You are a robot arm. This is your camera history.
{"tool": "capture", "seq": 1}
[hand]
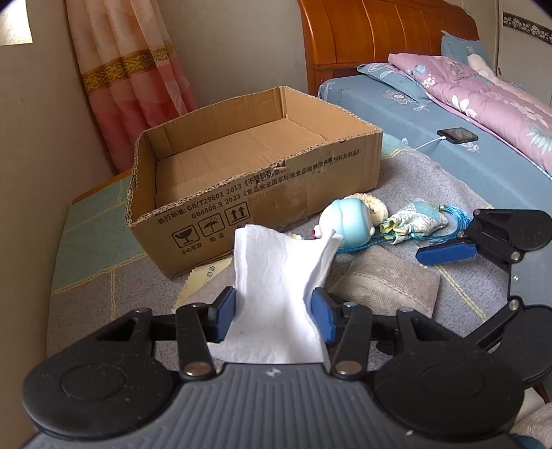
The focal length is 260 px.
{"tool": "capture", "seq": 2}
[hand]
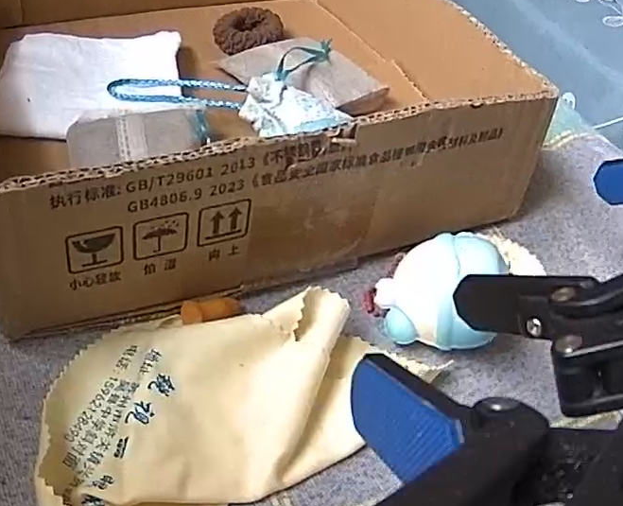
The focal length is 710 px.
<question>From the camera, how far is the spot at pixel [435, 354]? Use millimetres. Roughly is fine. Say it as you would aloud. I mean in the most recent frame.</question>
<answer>Two hundred ninety-seven millimetres</answer>
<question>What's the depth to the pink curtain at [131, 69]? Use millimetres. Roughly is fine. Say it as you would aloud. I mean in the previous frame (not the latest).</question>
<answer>Five hundred seventy-two millimetres</answer>
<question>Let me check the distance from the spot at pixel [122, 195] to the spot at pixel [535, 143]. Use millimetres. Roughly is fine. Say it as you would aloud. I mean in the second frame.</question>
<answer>One hundred ninety-nine millimetres</answer>
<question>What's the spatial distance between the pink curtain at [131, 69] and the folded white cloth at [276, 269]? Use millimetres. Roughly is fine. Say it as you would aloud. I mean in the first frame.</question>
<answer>Seven hundred eighty-nine millimetres</answer>
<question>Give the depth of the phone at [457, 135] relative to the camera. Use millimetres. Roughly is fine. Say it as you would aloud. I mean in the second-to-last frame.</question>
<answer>Six hundred two millimetres</answer>
